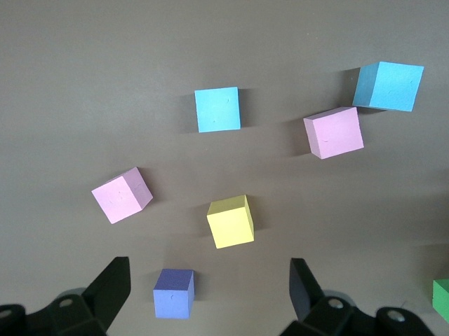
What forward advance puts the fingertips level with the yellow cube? About 10.2 inches.
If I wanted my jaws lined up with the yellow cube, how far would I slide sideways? Right by 0.6 inches.
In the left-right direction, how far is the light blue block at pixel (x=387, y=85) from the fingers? Right by 9.0 inches.
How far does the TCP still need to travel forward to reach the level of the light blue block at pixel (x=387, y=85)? About 8.5 inches.
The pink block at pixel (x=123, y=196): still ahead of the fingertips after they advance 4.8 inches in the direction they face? Yes.
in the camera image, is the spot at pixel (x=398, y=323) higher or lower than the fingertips Lower.
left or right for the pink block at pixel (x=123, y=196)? Left.
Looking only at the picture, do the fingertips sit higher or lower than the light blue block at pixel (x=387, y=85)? Lower.
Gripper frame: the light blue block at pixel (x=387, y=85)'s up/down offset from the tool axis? Up by 6.3 inches.
